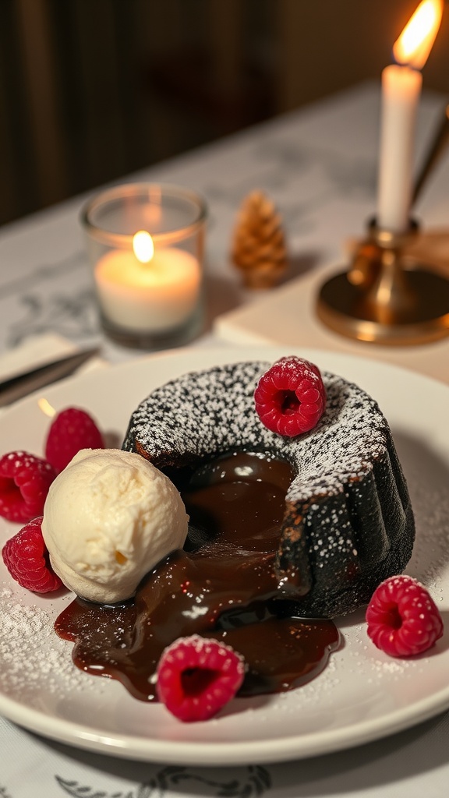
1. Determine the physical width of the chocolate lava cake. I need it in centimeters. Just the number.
7
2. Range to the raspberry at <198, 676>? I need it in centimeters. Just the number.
37
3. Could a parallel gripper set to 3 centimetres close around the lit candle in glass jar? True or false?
False.
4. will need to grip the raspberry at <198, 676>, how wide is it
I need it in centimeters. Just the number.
2
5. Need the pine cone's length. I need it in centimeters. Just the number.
4
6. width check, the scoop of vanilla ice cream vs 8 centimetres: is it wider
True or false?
False.
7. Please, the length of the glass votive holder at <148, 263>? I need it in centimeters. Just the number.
7
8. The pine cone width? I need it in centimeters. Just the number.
2
